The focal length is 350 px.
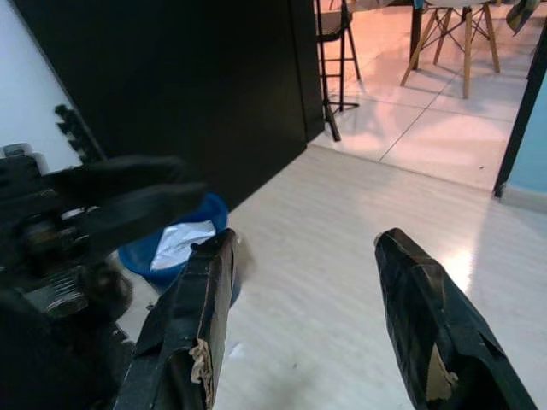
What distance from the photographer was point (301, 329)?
89.4cm

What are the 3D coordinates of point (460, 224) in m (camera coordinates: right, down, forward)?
(0.579, 0.072, 1.066)

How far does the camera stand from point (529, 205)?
3.441 feet

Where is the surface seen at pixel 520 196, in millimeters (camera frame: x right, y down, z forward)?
(755, -14, 1054)

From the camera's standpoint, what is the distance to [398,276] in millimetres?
86

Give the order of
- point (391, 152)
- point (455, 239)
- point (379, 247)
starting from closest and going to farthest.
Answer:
point (379, 247), point (455, 239), point (391, 152)

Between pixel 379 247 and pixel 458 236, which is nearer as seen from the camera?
pixel 379 247

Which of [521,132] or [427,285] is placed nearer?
[427,285]

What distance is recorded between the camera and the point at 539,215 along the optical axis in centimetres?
103.7

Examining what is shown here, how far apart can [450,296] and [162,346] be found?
5.8 cm

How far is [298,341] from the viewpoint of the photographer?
0.87 meters

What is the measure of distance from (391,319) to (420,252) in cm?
1.9

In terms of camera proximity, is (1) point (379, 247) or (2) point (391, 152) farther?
(2) point (391, 152)

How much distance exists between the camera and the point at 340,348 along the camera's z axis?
2.765ft

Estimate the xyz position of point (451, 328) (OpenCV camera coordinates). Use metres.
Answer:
(0.034, 0.024, 0.066)

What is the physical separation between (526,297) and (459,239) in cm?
22.0

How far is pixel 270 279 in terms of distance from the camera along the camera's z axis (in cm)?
102.4

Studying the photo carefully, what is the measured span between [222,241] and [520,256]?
1105 mm

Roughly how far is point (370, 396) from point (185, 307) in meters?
0.83

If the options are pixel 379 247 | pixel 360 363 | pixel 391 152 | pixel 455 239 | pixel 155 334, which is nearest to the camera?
pixel 155 334

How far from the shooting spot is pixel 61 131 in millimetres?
927

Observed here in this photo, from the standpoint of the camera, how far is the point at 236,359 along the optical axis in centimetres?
86.3

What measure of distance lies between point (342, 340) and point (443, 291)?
2.815 ft
